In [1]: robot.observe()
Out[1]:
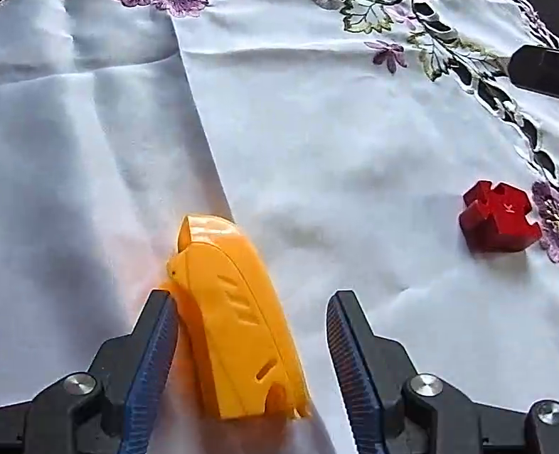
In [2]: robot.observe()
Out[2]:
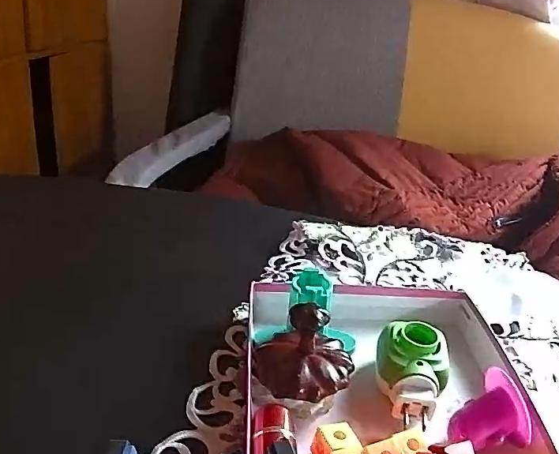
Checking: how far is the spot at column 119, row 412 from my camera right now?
Approximately 28.0 centimetres
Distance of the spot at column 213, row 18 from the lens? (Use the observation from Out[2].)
Approximately 114.6 centimetres
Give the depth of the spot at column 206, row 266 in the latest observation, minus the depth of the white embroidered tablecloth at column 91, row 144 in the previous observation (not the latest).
30.0 centimetres
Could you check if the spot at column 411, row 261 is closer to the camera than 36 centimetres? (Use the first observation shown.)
Yes
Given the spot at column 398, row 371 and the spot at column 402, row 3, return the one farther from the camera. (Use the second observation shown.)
The spot at column 402, row 3
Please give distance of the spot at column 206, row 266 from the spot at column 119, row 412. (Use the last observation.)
Approximately 20.0 centimetres
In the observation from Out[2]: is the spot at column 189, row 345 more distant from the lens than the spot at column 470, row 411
Yes
